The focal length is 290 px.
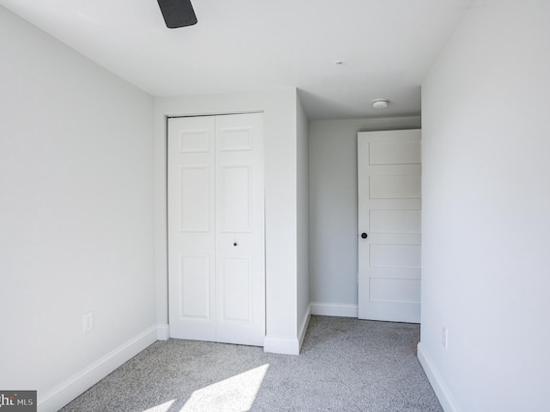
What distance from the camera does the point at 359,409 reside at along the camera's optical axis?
1.84 meters

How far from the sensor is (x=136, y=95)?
8.63ft

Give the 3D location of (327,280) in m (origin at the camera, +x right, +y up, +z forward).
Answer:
(0.65, -0.93, 3.59)

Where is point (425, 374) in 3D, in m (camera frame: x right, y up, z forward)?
(1.15, -1.29, 2.20)

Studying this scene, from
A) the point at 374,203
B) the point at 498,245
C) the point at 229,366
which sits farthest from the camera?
the point at 374,203

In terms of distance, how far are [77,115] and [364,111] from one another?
8.84 ft

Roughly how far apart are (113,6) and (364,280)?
3264mm

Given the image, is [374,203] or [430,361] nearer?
[430,361]

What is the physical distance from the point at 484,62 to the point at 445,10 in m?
0.41

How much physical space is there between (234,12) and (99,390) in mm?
2611

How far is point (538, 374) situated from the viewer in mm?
976

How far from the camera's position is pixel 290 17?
1.63 m

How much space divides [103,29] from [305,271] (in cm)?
268

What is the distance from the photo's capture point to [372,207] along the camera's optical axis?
3379mm

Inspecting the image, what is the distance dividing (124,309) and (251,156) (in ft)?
5.64

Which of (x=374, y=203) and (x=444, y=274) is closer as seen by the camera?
(x=444, y=274)

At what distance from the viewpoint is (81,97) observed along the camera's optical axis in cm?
207

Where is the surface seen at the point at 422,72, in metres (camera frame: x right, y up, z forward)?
(1.16, 1.05, 2.26)

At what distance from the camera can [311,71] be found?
89.1 inches

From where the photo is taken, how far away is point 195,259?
2856 millimetres

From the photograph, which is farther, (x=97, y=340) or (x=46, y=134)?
(x=97, y=340)

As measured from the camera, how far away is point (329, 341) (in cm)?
281

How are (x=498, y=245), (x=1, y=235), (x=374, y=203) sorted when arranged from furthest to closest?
(x=374, y=203) → (x=1, y=235) → (x=498, y=245)
